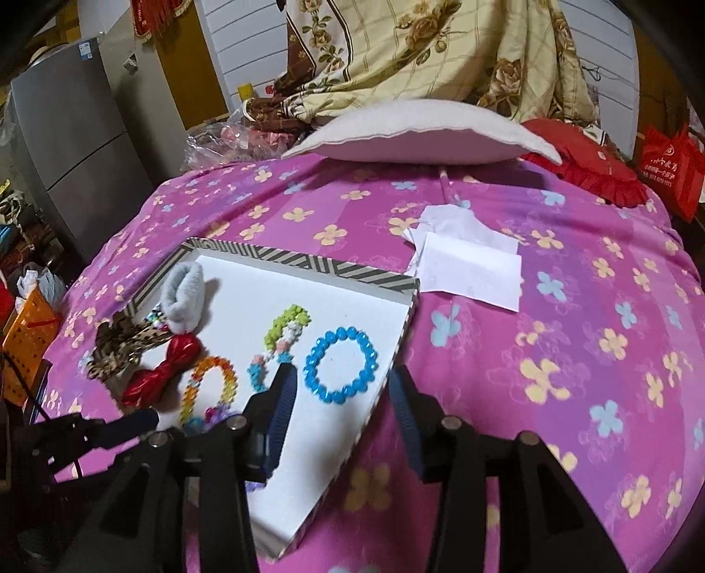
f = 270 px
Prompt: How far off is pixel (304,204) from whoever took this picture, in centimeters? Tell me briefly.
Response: About 39.9 centimetres from the camera.

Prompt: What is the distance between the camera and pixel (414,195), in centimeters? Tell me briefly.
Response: Its depth is about 36.7 centimetres.

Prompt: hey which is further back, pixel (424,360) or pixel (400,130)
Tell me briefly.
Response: It's pixel (400,130).

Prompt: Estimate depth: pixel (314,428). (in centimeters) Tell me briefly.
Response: Looks like 18.2 centimetres.

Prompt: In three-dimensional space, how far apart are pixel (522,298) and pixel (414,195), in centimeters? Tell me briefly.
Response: Roughly 22.4 centimetres.

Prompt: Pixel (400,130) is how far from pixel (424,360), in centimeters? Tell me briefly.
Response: Looks like 30.7 centimetres.

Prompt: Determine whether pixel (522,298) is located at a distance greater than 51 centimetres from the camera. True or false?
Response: false

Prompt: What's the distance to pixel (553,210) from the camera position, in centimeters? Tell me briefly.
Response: Around 26.8 centimetres.

